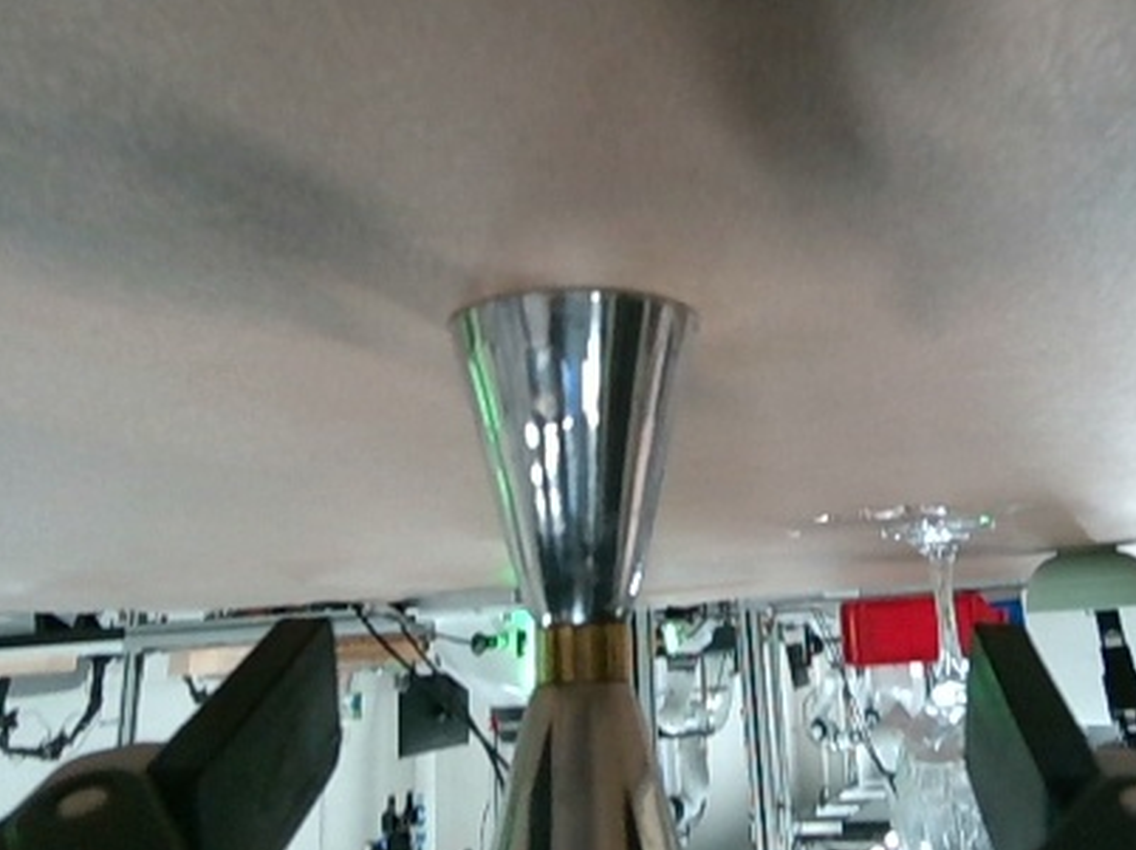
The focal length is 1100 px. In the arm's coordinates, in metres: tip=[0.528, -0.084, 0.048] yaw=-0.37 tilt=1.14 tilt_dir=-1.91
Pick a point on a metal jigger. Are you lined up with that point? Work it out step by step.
Metal jigger: at (572, 368)
Going straight down, the gripper lands at: (652, 688)
Error right in the image ≈ -0.009 m
Error up in the image ≈ 0.012 m
Image right, in the arm's axes = (cos(yaw), sin(yaw)) = (cos(-0.37), sin(-0.37)) = (0.932, -0.362)
Image up, in the arm's axes = (-sin(yaw), cos(yaw)) = (0.362, 0.932)
Move = error right * image right + error up * image up = -0.009 * (0.932, -0.362) + 0.012 * (0.362, 0.932) = (-0.004, 0.014) m
Target = tip + move = (0.528, -0.084) + (-0.004, 0.014) = (0.524, -0.070) m
Distance to move = sqrt((-0.004)^2 + 0.014^2) = 0.015 m
Lined up (within 0.02 m)? 0.015 < 0.02, so yes
